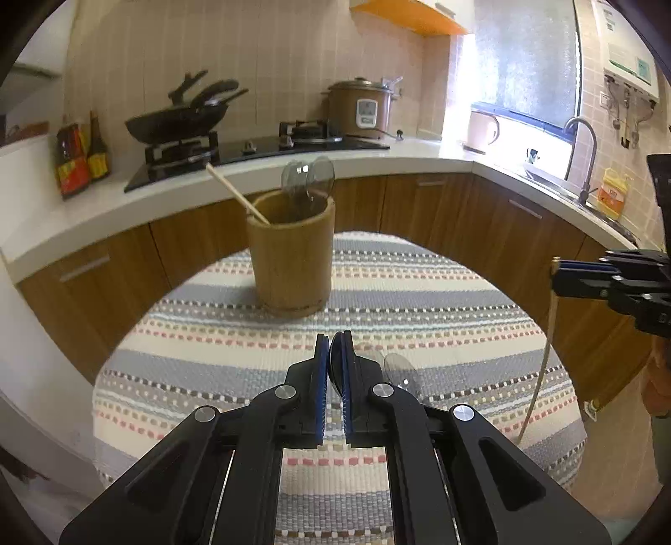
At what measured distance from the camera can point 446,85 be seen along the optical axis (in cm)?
103.5

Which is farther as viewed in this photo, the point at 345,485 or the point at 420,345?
the point at 420,345

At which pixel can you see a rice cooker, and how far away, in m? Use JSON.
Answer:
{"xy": [361, 109], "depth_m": 0.841}

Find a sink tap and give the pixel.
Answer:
(593, 150)

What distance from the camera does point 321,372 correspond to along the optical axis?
0.297ft

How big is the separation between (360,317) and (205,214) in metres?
0.366

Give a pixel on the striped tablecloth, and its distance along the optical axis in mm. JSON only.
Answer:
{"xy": [210, 356], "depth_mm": 251}

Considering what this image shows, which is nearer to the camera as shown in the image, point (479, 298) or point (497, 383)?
point (497, 383)

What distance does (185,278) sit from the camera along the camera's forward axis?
50.5cm

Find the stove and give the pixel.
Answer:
(234, 151)

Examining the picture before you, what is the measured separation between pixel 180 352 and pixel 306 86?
1.128 meters

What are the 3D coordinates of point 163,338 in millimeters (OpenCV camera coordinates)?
(-210, 74, 260)

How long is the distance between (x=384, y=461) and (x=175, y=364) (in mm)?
236

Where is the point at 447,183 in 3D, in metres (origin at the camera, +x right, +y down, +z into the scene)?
(0.407, -0.342, 0.832)

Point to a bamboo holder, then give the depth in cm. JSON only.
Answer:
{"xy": [292, 256], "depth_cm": 24.9}

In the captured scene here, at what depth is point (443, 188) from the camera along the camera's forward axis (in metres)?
0.837

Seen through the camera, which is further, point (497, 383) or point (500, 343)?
point (500, 343)

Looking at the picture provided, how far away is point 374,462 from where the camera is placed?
7.12 inches

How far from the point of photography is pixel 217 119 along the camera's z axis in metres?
0.563

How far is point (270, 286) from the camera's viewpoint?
278mm

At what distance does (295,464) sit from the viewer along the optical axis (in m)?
0.175

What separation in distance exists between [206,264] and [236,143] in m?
0.498

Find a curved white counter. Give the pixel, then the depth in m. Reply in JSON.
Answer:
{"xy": [399, 162], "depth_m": 0.644}
